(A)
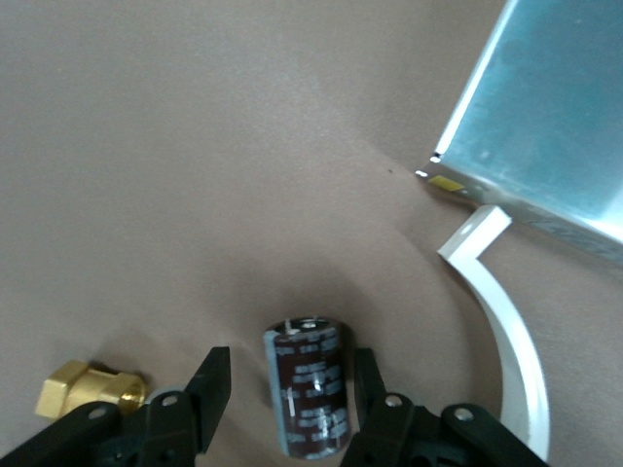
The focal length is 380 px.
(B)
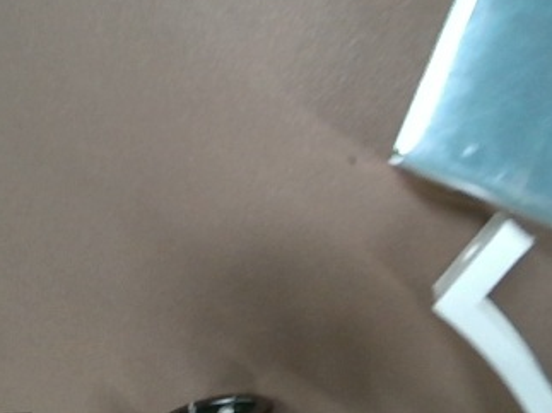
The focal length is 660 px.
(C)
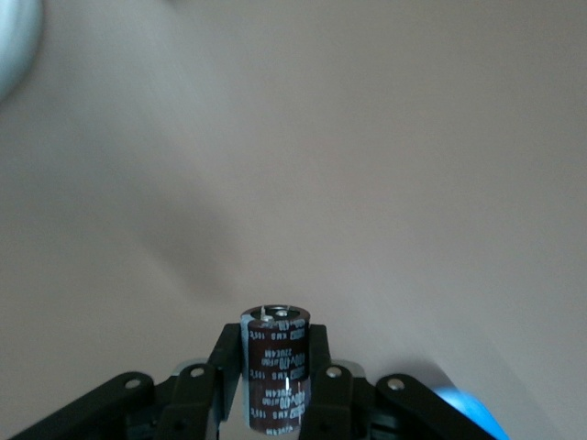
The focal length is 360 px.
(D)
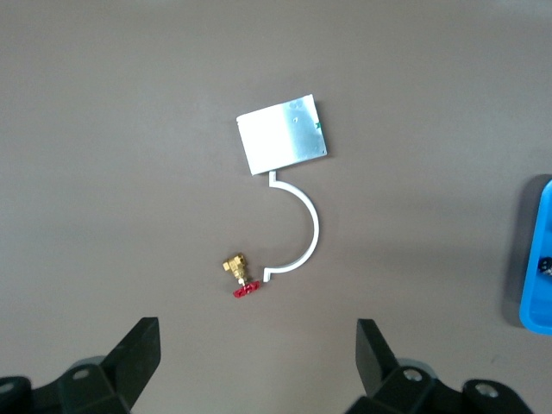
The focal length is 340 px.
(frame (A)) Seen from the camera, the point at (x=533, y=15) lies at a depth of 11.3 centimetres.
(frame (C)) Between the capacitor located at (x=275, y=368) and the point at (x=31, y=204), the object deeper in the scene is the point at (x=31, y=204).
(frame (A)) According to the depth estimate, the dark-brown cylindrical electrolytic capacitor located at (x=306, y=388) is 13.7 centimetres from the camera.
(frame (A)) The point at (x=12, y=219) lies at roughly 17.6 centimetres from the camera.
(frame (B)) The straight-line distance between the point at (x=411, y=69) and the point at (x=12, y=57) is 11.0 centimetres.
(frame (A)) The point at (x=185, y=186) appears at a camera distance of 16.6 centimetres.
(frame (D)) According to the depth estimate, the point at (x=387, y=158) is 56.7 centimetres from the camera.
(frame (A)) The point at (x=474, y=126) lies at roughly 11.7 centimetres from the camera.
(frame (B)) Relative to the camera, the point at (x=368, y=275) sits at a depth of 17.3 centimetres.
